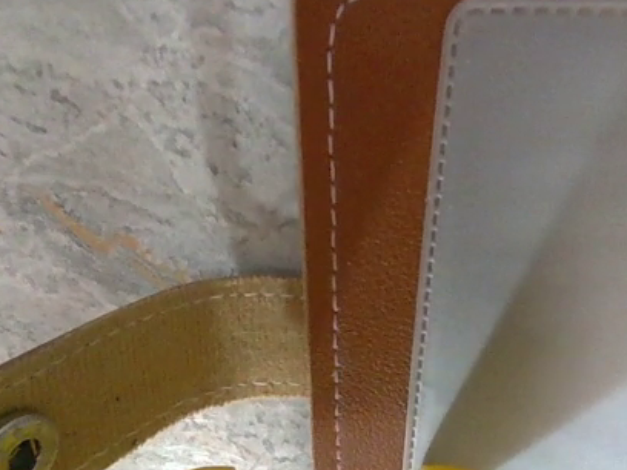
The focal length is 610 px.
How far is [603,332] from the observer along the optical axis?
77mm

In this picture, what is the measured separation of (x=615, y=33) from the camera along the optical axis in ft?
0.20

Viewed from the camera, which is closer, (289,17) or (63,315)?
(289,17)

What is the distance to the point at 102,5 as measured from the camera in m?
0.07

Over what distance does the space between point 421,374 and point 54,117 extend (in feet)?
0.20

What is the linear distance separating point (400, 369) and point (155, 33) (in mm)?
53

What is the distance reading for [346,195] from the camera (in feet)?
0.23

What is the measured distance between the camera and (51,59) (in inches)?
3.11

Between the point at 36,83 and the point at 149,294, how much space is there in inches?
1.34

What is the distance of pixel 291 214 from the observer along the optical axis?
0.09 metres

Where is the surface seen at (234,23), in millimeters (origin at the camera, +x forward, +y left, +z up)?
(75, 10, 25)

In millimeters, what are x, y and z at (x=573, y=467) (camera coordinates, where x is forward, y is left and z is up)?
(88, -39, -35)

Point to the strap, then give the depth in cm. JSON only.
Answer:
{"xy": [172, 349], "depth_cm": 8.6}

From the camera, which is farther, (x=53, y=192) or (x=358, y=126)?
(x=53, y=192)

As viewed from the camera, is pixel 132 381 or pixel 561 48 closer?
pixel 561 48

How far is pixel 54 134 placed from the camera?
8.4 centimetres

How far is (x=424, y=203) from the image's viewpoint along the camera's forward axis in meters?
0.07
